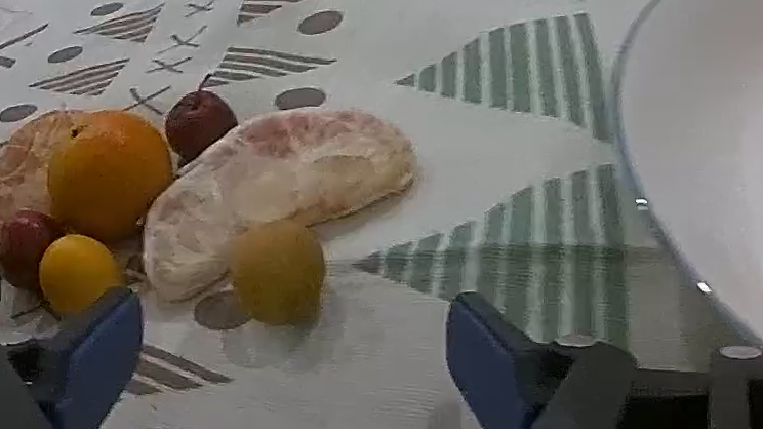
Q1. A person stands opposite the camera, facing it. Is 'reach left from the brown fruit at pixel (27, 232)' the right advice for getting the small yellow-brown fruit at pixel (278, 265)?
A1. Yes

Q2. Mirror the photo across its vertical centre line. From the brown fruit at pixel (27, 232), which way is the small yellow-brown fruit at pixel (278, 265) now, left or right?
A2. Left

